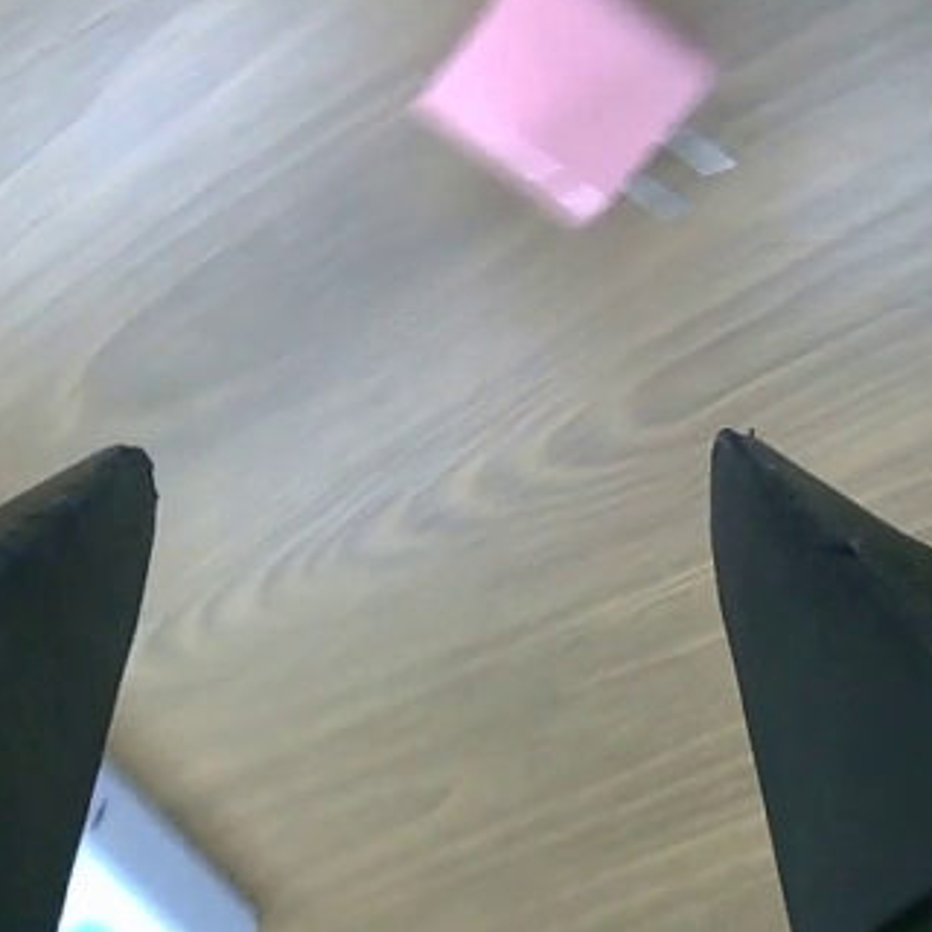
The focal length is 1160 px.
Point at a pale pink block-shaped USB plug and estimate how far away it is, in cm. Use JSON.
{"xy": [569, 83], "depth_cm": 22.3}
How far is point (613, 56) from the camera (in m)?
0.220
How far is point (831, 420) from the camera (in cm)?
27.0
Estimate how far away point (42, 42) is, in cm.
25.8
